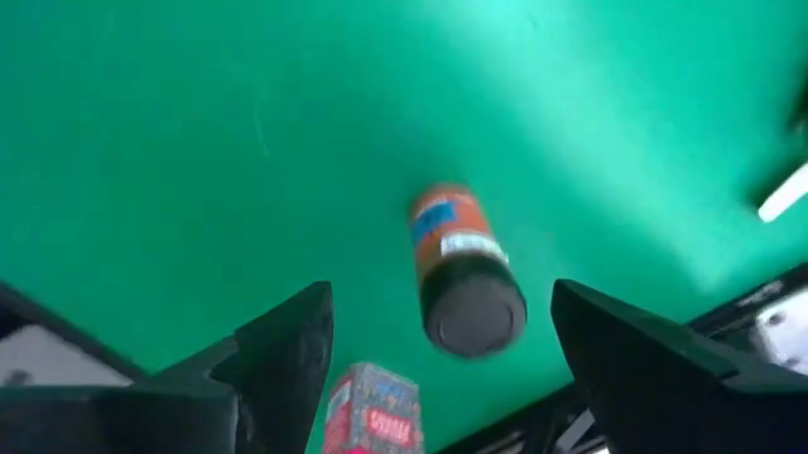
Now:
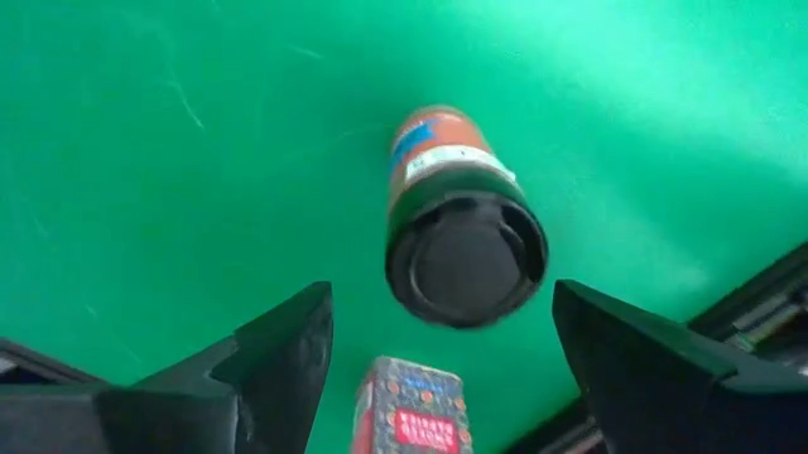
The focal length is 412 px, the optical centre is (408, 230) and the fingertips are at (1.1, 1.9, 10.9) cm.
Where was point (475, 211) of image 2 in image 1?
[489, 289]
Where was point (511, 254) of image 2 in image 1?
[505, 319]
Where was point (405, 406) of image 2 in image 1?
[375, 406]
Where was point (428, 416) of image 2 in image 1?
[392, 416]
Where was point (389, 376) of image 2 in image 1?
[364, 380]
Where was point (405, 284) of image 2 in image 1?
[436, 332]
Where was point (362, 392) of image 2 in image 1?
[339, 388]
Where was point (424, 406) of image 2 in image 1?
[389, 407]
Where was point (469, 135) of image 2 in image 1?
[479, 219]
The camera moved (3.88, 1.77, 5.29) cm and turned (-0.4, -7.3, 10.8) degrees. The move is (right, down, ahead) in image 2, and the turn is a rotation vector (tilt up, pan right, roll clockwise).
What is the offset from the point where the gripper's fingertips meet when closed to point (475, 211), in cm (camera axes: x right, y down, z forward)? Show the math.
Same point in image 1: (489, 289)
Lens distortion: small
Without the rotation = (489, 289) rotated by (0.4, 7.3, -10.8) degrees = (555, 266)
Parallax in x = 555 - 475 = 80 px
Pixels from centre = 555 - 408 = 147 px
Depth = (focal length * move right - pixels from centre * move ahead) / parallax = (412 * 3.88 - 147 * 5.29) / 80 = (1598.56 - 777.63) / 80 = 820.93 / 80 = 10.3 cm
Right of the camera = (x - centre x) * depth / focal length = (475 - 408) * 10.3 / 412 = 1.7 cm
Down from the camera = (y - centre y) * depth / focal length = (211 - 230) * 10.3 / 412 = -0.5 cm
From the fingertips = (right, down, depth) - fingertips = (1.7, -0.5, 10.3) - (1.1, 1.9, 10.9) = (0.6, -2.4, -0.6) cm
Would the fingertips close on that exact spot? no
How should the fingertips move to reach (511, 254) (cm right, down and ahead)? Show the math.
Same point in image 1: (505, 319)
Lens distortion: small
Without the rotation = (505, 319) rotated by (0.4, 7.3, -10.8) degrees = (578, 294)
Parallax in x = 578 - 511 = 67 px
Pixels from centre = 578 - 408 = 170 px
Depth = (focal length * move right - pixels from centre * move ahead) / parallax = (412 * 3.88 - 170 * 5.29) / 67 = (1598.56 - 899.3) / 67 = 699.26 / 67 = 10.4 cm
Right of the camera = (x - centre x) * depth / focal length = (511 - 408) * 10.4 / 412 = 2.6 cm
Down from the camera = (y - centre y) * depth / focal length = (254 - 230) * 10.4 / 412 = 0.6 cm
From the fingertips = (right, down, depth) - fingertips = (2.6, 0.6, 10.4) - (1.1, 1.9, 10.9) = (1.5, -1.3, -0.5) cm
Would the fingertips close on that exact spot? maybe
